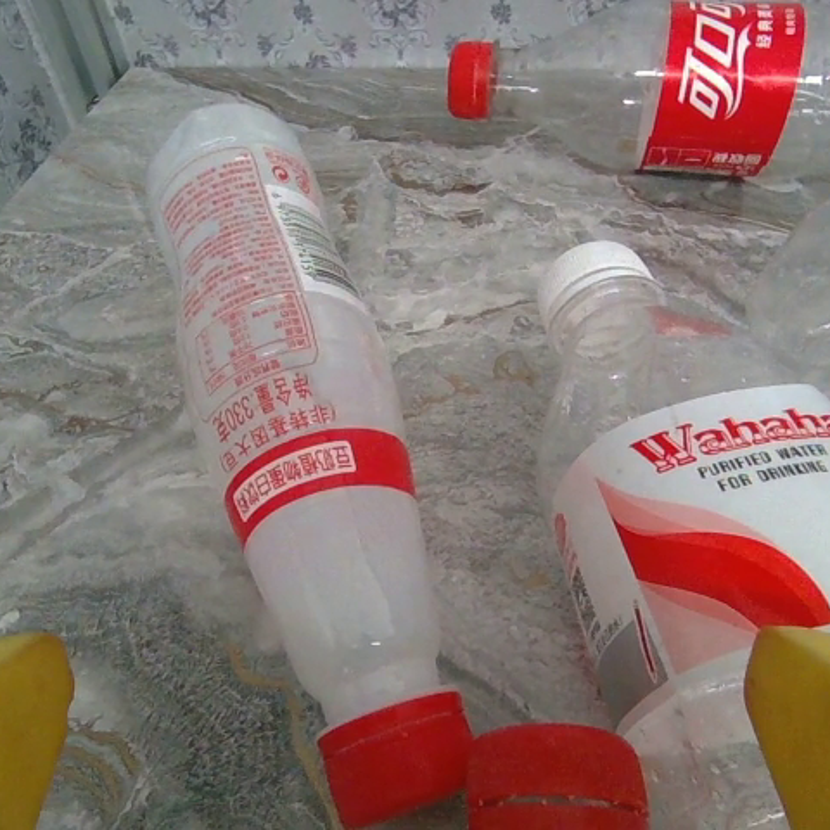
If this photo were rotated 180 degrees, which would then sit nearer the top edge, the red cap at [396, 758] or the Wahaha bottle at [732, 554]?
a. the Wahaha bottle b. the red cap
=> b
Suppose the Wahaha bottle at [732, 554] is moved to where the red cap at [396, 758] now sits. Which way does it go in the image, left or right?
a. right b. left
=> b
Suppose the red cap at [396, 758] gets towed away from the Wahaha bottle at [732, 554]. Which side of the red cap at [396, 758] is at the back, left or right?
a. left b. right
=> b
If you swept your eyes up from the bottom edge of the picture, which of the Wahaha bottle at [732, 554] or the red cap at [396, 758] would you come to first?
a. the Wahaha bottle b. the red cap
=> b
